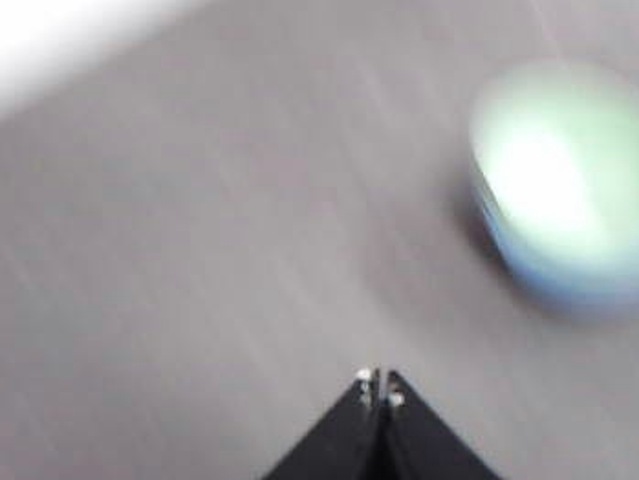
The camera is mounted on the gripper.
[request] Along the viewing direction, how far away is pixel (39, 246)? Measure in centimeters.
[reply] Approx. 72.1 cm
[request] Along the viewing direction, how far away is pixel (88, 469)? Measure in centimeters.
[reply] Approx. 56.3 cm
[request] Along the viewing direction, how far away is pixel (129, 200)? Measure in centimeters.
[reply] Approx. 74.7 cm
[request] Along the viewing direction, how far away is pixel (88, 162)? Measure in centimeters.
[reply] Approx. 78.9 cm
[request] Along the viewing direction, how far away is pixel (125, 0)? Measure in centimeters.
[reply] Approx. 85.2 cm
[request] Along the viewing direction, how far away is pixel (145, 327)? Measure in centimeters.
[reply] Approx. 64.4 cm
